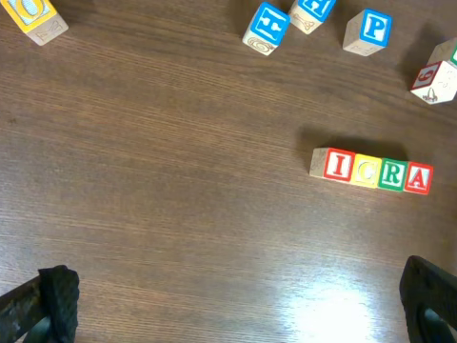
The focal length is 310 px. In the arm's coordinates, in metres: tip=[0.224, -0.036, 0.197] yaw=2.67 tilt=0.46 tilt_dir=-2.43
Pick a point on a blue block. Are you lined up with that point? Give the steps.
Blue block: at (376, 27)
Going straight down, the gripper lands at: (188, 199)
Offset right in the image ~ 0.178 m
Offset up in the image ~ 0.169 m
Image right, in the arm's axes = (cos(yaw), sin(yaw)) = (cos(2.67), sin(2.67)) = (-0.891, 0.454)
Image up, in the arm's axes = (-sin(yaw), cos(yaw)) = (-0.454, -0.891)
Move = offset right * image right + offset up * image up = 0.178 * (-0.891, 0.454) + 0.169 * (-0.454, -0.891) = (-0.235, -0.070) m
Goal = tip + move = (0.224, -0.036) + (-0.235, -0.070) = (-0.011, -0.106) m
Distance to move = sqrt((-0.235)**2 + (-0.070)**2) = 0.245 m
Lined up (within 0.02 m)? 0.245 >= 0.02, so no
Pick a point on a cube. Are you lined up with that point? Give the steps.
Cube: at (33, 13)
Going straight down, the gripper lands at: (188, 199)
Offset right in the image ~ -0.124 m
Offset up in the image ~ 0.151 m
Image right, in the arm's axes = (cos(yaw), sin(yaw)) = (cos(2.67), sin(2.67)) = (-0.891, 0.454)
Image up, in the arm's axes = (-sin(yaw), cos(yaw)) = (-0.454, -0.891)
Move = offset right * image right + offset up * image up = -0.124 * (-0.891, 0.454) + 0.151 * (-0.454, -0.891) = (0.042, -0.191) m
Goal = tip + move = (0.224, -0.036) + (0.042, -0.191) = (0.266, -0.227) m
Distance to move = sqrt(0.042**2 + (-0.191)**2) = 0.196 m
Lined up (within 0.02 m)? 0.196 >= 0.02, so no
